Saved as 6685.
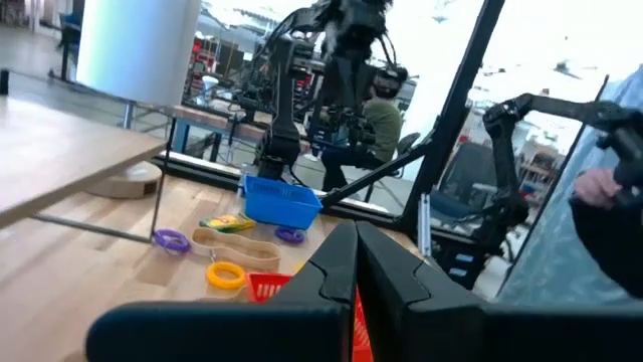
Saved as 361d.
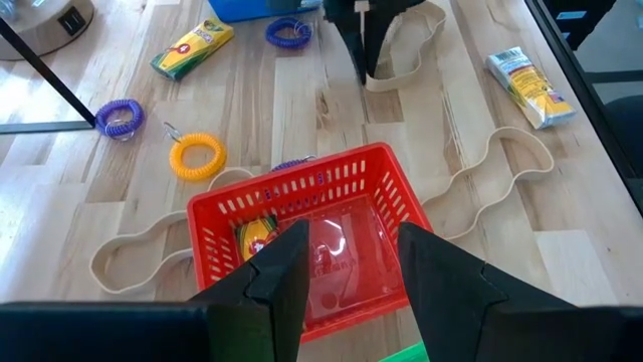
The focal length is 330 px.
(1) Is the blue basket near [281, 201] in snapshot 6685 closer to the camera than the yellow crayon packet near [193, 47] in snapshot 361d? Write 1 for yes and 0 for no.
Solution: 0
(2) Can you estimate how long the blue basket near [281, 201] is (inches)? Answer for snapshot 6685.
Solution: 5.7
